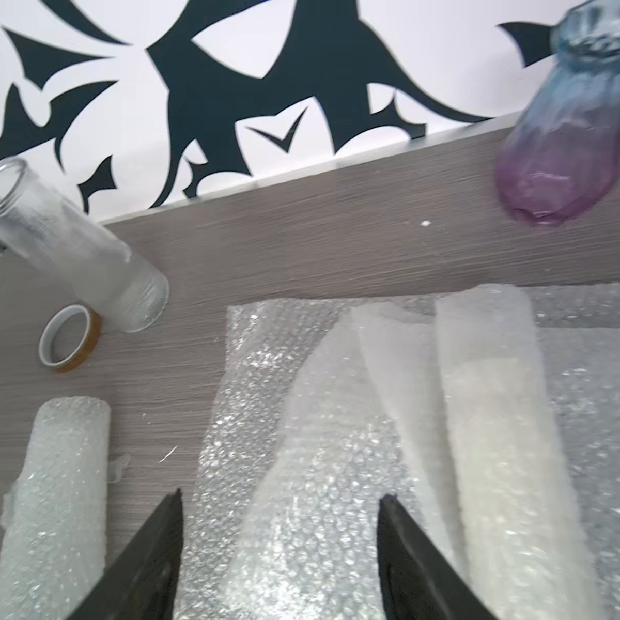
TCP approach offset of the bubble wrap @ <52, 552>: 4.3 inches
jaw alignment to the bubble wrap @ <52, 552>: left by 7.6 inches / down by 8.0 inches
